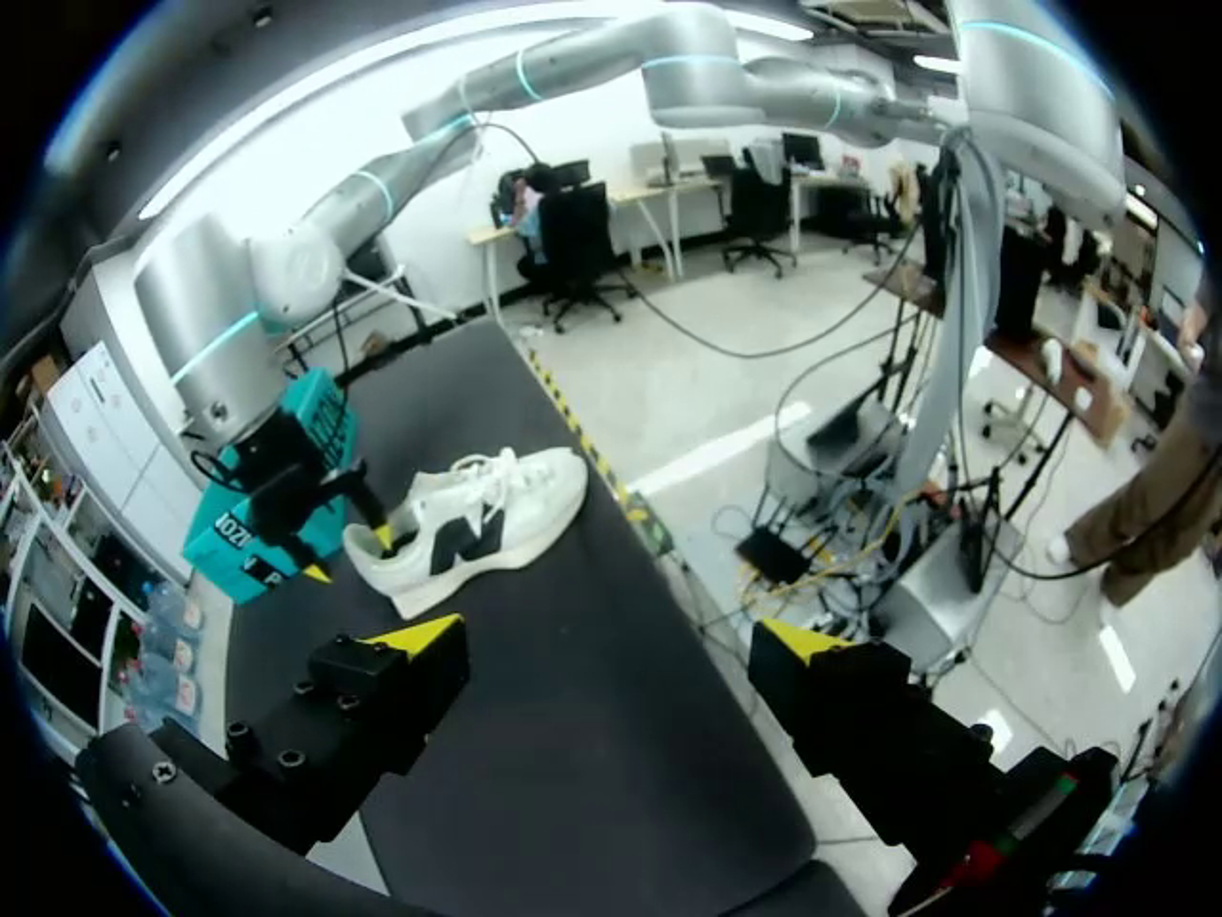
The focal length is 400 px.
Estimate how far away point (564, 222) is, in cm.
201.7
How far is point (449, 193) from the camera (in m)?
2.349
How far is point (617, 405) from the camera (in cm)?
189.4
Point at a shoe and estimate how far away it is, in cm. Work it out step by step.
Position in the image: (489, 514)
Opposite edges: (450, 472), (494, 568)
Apparent size = √((494 - 450)² + (568 - 472)²) = 106 px
Real size ≈ 11.6 cm
Distance = focal length · real size / apparent size = 400 · 11.6 / 106 = 43.8 cm
